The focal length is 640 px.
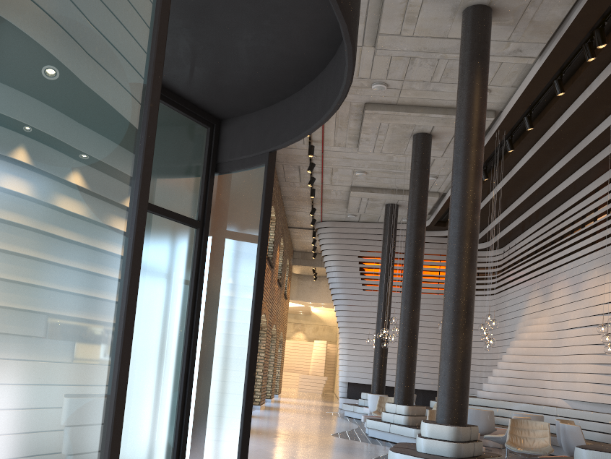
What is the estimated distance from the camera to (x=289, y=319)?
41356 millimetres

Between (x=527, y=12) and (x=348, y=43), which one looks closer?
(x=348, y=43)

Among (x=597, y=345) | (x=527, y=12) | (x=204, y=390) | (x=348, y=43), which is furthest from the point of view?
(x=597, y=345)

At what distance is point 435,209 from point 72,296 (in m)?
18.8

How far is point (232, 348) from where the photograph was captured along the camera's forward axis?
368 cm

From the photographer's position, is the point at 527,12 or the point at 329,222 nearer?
the point at 527,12

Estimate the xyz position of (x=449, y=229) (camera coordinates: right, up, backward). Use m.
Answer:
(1.80, -0.01, -8.11)

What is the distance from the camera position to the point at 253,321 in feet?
11.7

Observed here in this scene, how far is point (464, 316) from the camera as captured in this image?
25.3 feet

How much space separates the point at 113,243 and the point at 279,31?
6.24 ft

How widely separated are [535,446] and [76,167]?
9.36m

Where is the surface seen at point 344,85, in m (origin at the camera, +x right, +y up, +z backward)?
(0.17, 0.62, -2.87)

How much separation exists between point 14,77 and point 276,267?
57.4 feet

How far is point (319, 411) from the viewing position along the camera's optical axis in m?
18.3

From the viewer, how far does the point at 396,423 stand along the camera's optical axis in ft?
38.0

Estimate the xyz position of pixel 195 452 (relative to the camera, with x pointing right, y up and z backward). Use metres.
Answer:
(-0.66, -1.34, -3.68)

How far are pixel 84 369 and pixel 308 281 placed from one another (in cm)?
3263

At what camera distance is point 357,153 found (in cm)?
1477

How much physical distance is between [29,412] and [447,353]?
6.95 meters

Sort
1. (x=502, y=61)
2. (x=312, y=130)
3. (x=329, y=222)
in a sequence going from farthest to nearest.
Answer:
(x=329, y=222)
(x=502, y=61)
(x=312, y=130)

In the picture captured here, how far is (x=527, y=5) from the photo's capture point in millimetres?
8539

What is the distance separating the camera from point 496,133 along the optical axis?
490 inches

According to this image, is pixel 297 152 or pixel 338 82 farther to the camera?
pixel 297 152
